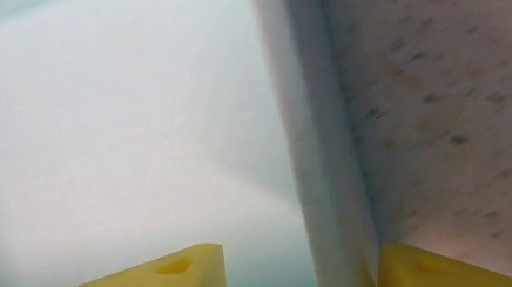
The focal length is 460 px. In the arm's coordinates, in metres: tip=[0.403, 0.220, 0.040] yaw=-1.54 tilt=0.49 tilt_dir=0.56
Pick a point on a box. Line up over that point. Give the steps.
Box: at (129, 103)
Going straight down, the gripper lands at: (327, 224)
Gap right in the picture ≈ -0.057 m
Gap up in the picture ≈ 0.031 m
Picture right, in the arm's axes = (cos(yaw), sin(yaw)) = (cos(-1.54), sin(-1.54)) = (0.031, -1.000)
Picture up, in the arm's axes = (-sin(yaw), cos(yaw)) = (1.000, 0.031)
Move = gap right × picture right + gap up × picture up = -0.057 × (0.031, -1.000) + 0.031 × (1.000, 0.031) = (0.029, 0.058) m
New position = tip + move = (0.403, 0.220) + (0.029, 0.058) = (0.432, 0.278) m
Length of the move = √(0.029² + 0.058²) = 0.065 m
Lined up before moving (within 0.02 m)? 0.065 ≥ 0.02, so no
